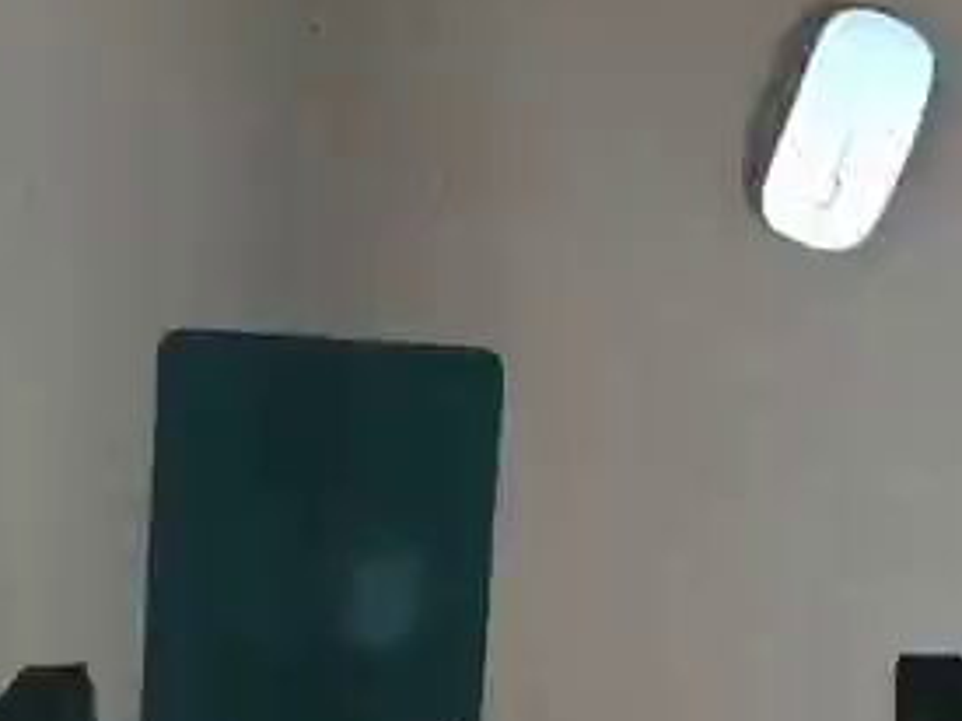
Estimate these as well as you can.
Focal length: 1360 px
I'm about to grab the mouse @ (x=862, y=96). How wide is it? About 63 mm
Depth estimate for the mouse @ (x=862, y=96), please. About 621 mm
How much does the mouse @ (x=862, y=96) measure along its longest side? About 113 mm
